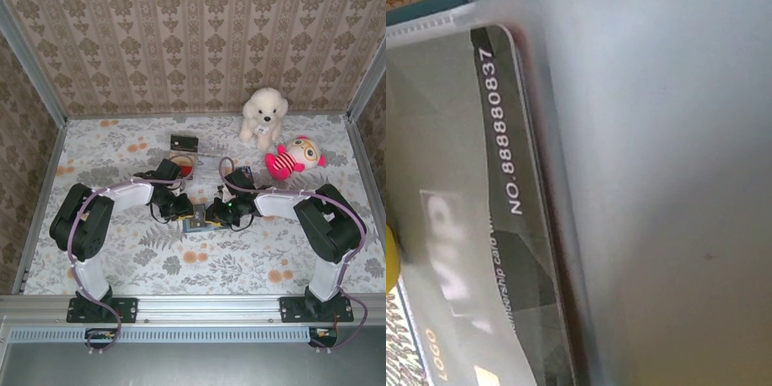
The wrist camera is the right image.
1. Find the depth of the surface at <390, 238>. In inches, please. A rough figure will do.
Roughly 4 inches
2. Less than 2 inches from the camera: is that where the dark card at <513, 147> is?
No
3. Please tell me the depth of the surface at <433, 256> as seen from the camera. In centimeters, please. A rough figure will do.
Roughly 11 centimeters
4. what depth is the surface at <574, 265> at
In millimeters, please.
Roughly 82 millimeters
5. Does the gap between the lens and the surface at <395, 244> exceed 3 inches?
Yes
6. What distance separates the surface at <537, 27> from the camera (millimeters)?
Roughly 72 millimeters
